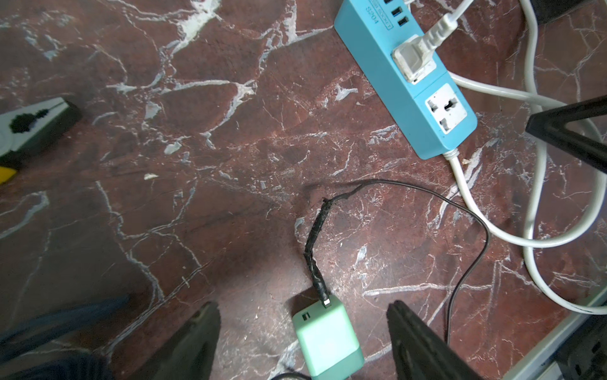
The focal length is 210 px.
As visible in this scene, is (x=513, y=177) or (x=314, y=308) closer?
(x=314, y=308)

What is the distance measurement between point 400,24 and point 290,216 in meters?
0.186

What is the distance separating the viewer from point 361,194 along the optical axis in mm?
198

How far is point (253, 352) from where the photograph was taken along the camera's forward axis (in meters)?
0.166

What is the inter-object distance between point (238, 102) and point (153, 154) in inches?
3.00

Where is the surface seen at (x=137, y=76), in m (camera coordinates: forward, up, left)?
(0.166, 0.083, 0.129)

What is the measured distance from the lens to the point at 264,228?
17.6cm

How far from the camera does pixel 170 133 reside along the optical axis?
6.59 inches

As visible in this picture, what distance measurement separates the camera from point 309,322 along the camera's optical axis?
0.508ft

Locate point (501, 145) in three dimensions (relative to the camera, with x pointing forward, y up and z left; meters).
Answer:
(0.241, 0.046, -0.226)

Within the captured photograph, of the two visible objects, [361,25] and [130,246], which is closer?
[130,246]

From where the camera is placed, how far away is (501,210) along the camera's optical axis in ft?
0.762

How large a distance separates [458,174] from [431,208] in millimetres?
45

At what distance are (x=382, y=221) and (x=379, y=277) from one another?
0.047 meters

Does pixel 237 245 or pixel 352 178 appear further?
pixel 352 178

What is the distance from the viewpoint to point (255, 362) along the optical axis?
16.6cm

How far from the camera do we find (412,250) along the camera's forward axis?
204 millimetres

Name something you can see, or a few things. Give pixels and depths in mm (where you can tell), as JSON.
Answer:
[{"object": "green adapter cube", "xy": [325, 339], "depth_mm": 154}, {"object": "thin black cable", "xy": [487, 237]}, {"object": "white plug", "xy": [410, 60], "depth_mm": 179}]
